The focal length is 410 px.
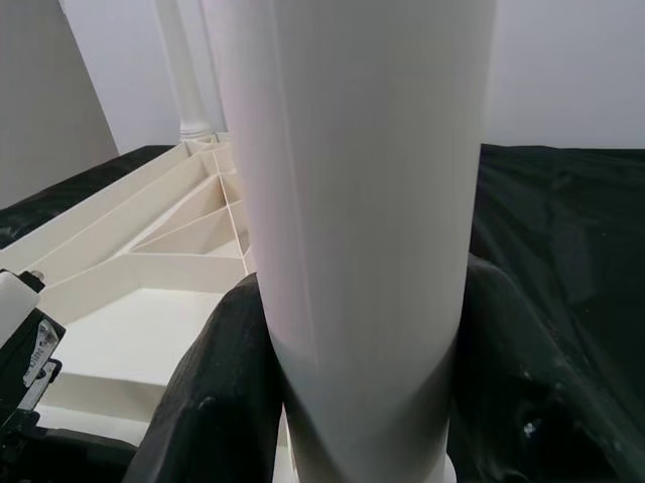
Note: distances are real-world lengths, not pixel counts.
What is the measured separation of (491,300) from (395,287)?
0.060 ft

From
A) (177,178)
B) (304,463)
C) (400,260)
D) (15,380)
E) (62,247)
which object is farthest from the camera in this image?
(177,178)

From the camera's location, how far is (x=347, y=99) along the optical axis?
0.051 metres

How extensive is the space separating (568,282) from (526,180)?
18.9cm

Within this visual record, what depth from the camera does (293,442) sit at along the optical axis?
7.6 cm

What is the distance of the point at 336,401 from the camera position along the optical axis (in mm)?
64

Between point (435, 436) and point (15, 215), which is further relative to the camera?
point (15, 215)

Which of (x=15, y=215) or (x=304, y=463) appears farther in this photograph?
(x=15, y=215)

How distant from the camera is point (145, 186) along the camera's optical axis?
0.513 metres

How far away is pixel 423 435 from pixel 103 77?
89.9 centimetres

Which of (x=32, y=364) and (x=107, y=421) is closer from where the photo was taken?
(x=32, y=364)

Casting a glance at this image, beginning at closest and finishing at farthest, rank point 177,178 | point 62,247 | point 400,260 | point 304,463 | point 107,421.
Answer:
point 400,260, point 304,463, point 107,421, point 62,247, point 177,178

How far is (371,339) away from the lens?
5.8 cm

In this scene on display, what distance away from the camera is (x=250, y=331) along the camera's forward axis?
6.3cm

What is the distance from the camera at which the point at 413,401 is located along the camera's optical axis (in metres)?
0.064

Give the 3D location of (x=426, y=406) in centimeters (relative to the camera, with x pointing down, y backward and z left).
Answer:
(2.8, -6.7, -1.7)

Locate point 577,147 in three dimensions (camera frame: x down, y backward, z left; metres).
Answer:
(-0.111, -0.515, -0.320)

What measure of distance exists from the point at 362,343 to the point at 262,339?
0.016m

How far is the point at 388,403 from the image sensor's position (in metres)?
0.063

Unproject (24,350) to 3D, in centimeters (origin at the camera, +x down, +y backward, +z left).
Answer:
(3.9, -13.7, 10.0)

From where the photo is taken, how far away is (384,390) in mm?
62

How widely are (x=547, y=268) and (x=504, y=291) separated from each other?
1.214ft
